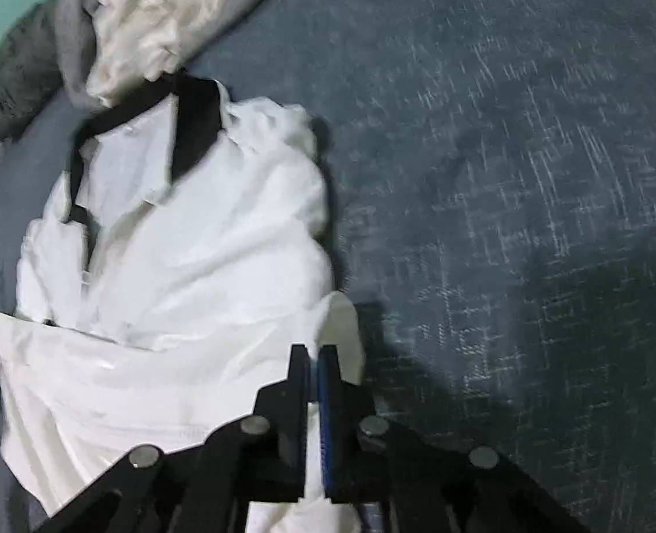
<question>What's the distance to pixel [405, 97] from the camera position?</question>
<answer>Roughly 20 cm.</answer>
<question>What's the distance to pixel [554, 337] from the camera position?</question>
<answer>Roughly 14 cm.</answer>
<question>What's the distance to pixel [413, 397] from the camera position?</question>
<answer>Roughly 16 cm.</answer>
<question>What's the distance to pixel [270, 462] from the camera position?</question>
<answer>Roughly 7 cm.</answer>
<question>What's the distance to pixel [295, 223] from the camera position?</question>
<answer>Roughly 20 cm.</answer>
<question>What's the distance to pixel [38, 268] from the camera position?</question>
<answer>Roughly 35 cm.</answer>
